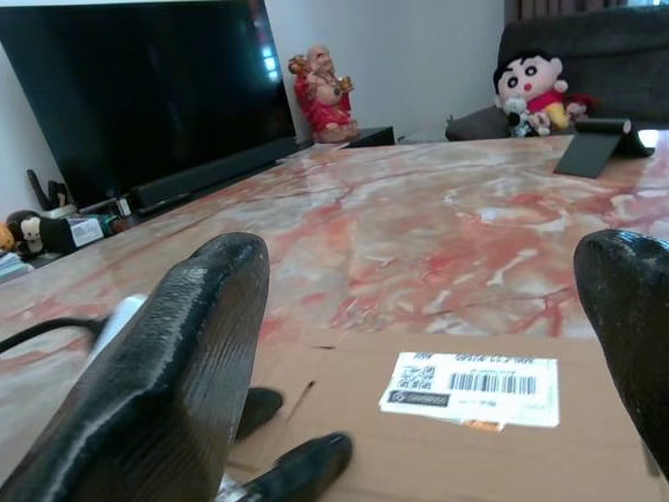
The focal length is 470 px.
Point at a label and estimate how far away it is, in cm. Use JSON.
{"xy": [473, 384], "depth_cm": 27.9}
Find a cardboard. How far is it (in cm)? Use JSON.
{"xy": [473, 474], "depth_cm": 22.2}
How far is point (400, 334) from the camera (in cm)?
34.1
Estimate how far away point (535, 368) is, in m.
0.28
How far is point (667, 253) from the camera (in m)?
0.08
